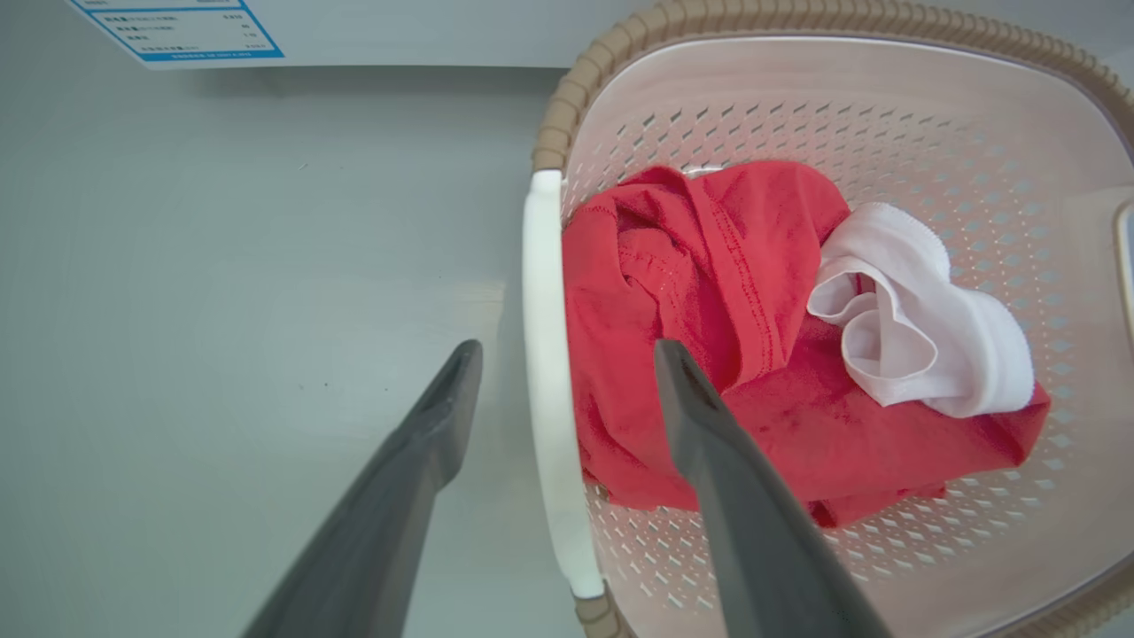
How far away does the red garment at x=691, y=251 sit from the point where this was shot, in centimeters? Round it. Depth: 19 centimeters.
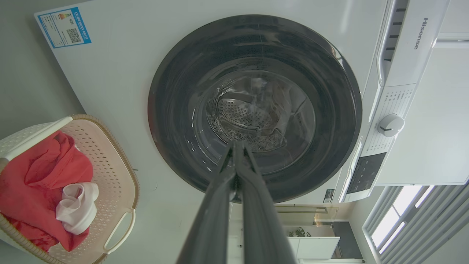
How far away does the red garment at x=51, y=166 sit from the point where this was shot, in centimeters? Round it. Depth: 34 centimeters.
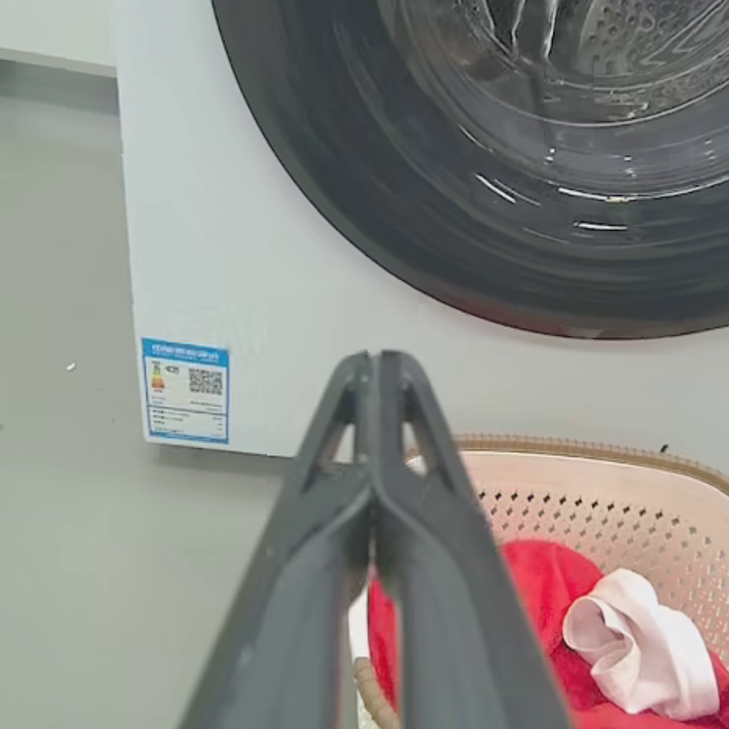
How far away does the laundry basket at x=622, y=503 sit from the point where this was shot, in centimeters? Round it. Depth: 57 centimeters.
